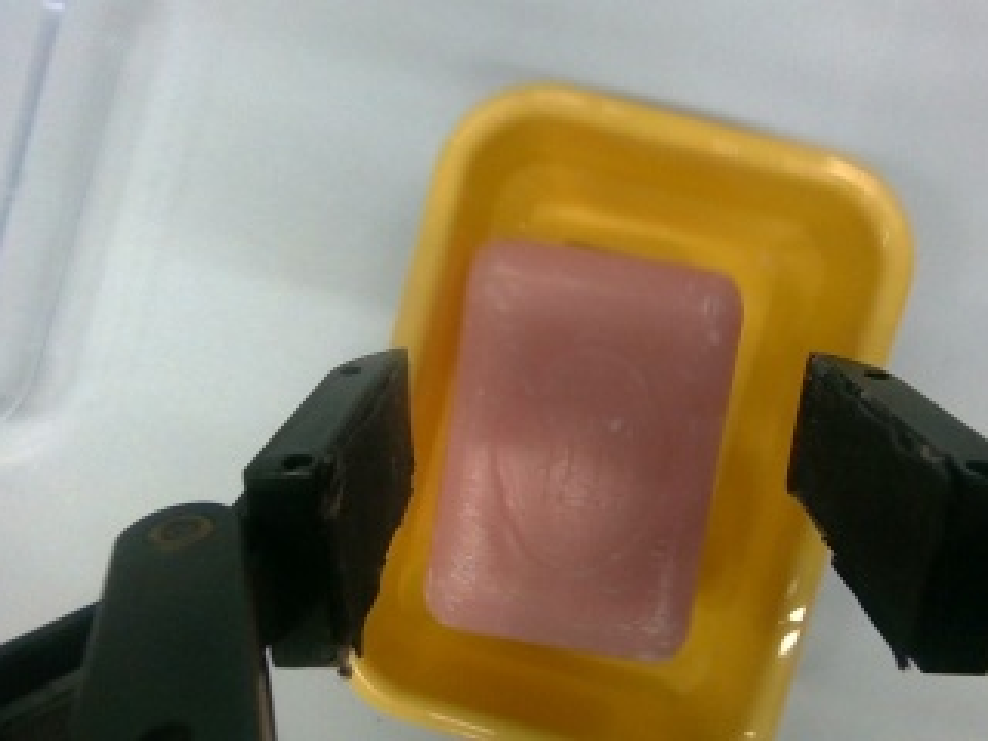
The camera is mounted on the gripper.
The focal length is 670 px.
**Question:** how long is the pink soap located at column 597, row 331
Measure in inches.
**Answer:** I'd guess 3 in.

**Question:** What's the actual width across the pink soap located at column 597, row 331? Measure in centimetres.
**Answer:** It's about 5 cm across.

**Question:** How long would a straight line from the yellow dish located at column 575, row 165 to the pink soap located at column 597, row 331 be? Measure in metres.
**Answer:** Approximately 0.04 m.

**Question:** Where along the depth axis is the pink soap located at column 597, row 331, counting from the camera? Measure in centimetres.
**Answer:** Depth: 12 cm.

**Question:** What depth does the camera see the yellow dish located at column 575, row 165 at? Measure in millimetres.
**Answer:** Roughly 142 mm.

